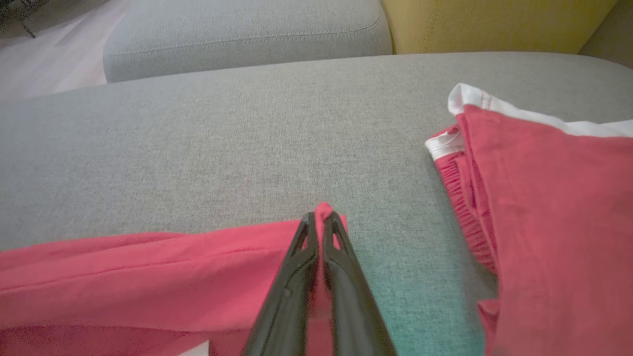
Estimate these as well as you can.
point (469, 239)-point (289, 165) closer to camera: point (469, 239)
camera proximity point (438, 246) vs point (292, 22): point (438, 246)
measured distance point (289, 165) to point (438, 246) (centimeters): 11
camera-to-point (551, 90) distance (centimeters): 23
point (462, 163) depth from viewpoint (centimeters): 13
